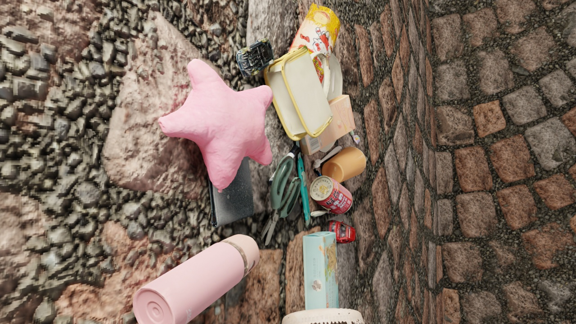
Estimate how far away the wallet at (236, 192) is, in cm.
65.4
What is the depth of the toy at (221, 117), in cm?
58.8
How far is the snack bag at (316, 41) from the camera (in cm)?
91.6
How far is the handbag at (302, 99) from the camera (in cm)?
83.5
